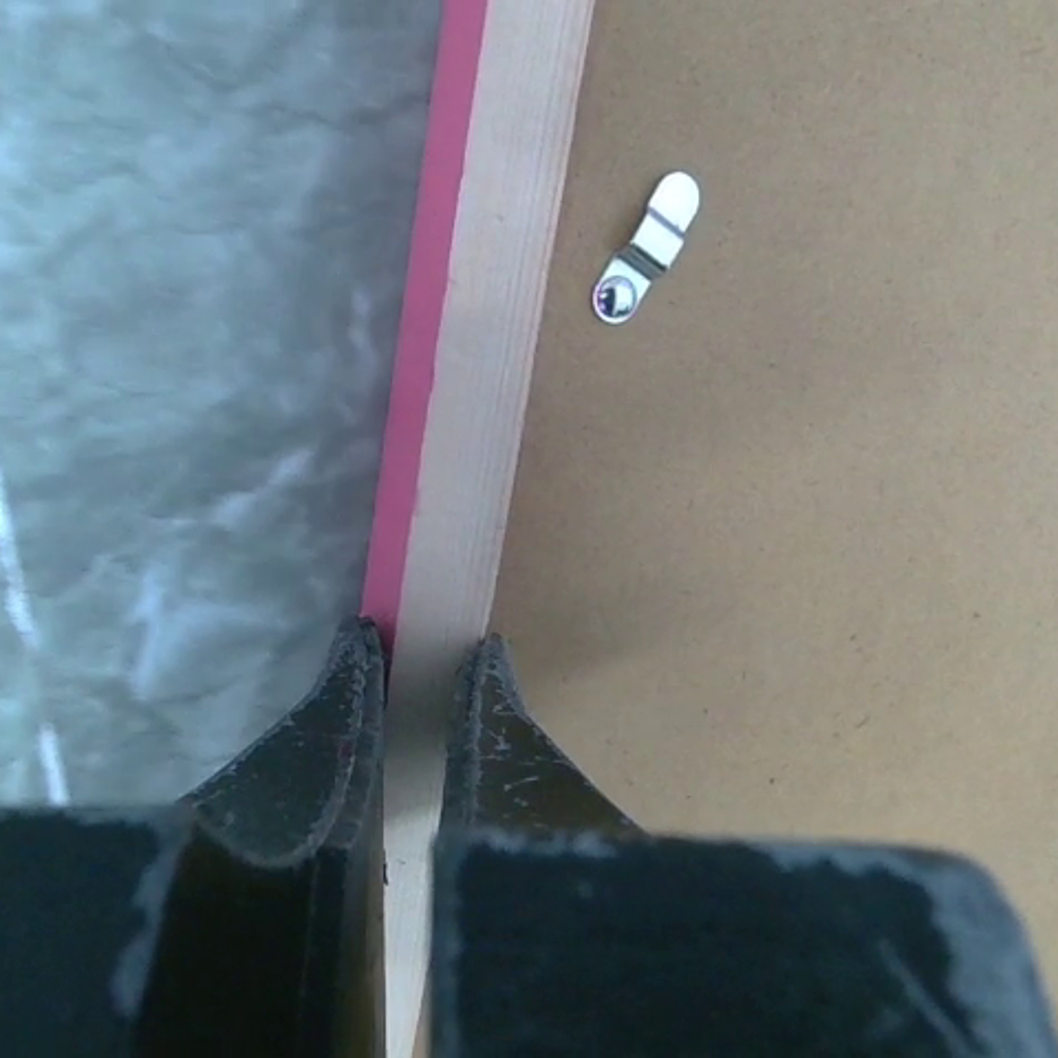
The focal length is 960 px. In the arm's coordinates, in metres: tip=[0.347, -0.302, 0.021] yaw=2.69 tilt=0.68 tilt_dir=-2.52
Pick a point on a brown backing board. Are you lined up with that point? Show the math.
Brown backing board: pixel (955, 589)
Spot straight below the gripper: (419, 626)
Offset right in the picture ≈ 0.110 m
Offset up in the picture ≈ -0.005 m (measured in the arm's xy plane; from this camera angle, the point appears above the landing spot)
Picture right, in the arm's axes = (cos(yaw), sin(yaw)) = (cos(2.69), sin(2.69)) = (-0.900, 0.436)
Picture up, in the arm's axes = (-sin(yaw), cos(yaw)) = (-0.436, -0.900)
Move = offset right · picture right + offset up · picture up = 0.110 · (-0.900, 0.436) + (-0.005) · (-0.436, -0.900) = (-0.097, 0.052) m
Target = tip + move = (0.347, -0.302) + (-0.097, 0.052) = (0.250, -0.250) m
Distance to move = √((-0.097)² + 0.052²) = 0.110 m
Lined up (within 0.02 m)? 0.110 ≥ 0.02, so no
